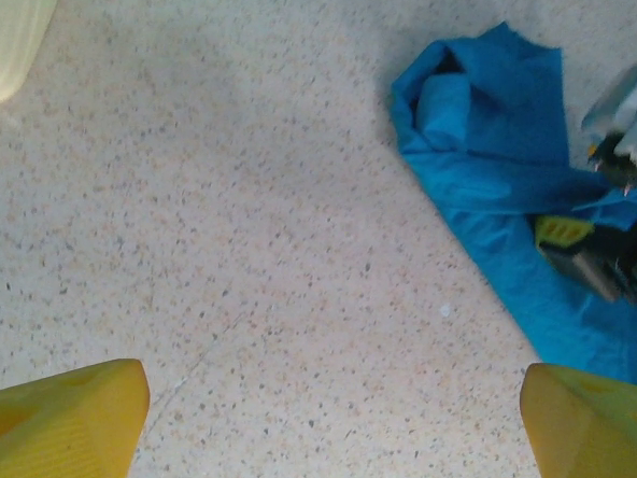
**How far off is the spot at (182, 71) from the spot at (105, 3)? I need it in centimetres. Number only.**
6.7

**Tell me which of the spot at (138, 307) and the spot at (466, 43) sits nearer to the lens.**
spot at (138, 307)

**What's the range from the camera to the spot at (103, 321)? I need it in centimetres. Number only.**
24.6

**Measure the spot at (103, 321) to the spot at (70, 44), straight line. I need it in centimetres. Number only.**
17.8

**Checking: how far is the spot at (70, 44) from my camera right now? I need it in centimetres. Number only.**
26.8

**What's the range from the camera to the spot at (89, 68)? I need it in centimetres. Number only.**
26.8

